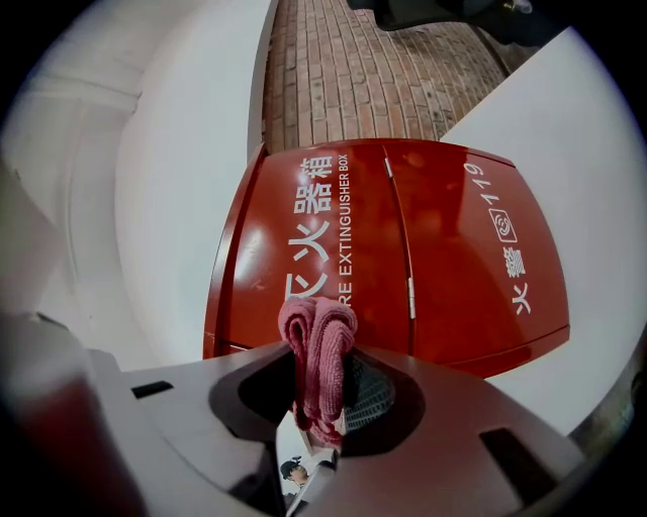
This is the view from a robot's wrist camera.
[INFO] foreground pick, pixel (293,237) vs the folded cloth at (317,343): the folded cloth at (317,343)
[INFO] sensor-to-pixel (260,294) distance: 152 millimeters
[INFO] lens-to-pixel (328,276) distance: 145 millimeters
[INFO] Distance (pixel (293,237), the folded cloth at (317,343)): 114 millimeters
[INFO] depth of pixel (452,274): 121 millimeters
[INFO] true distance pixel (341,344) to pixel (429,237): 135 millimeters
